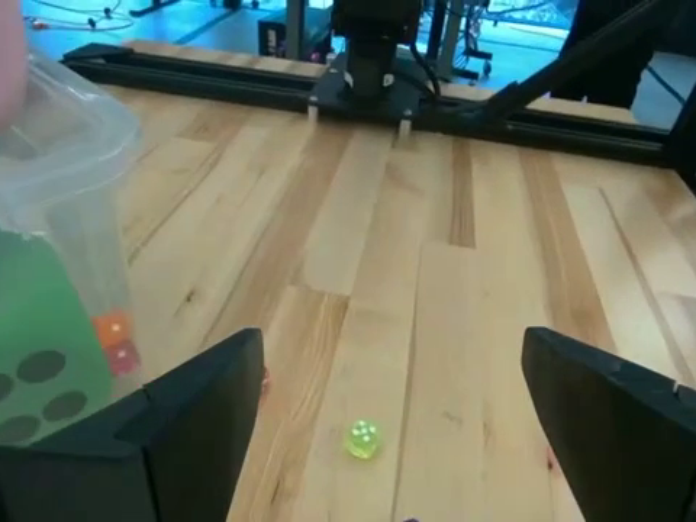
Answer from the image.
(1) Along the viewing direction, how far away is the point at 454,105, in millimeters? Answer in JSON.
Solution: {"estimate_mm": 565}
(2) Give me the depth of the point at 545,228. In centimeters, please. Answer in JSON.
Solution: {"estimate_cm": 40.3}
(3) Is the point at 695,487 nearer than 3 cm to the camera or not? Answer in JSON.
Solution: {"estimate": false}
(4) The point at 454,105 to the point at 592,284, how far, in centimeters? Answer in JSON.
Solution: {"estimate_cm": 30.5}
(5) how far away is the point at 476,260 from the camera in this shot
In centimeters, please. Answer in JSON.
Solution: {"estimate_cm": 36.1}
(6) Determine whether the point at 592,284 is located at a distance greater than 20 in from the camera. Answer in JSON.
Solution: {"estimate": false}
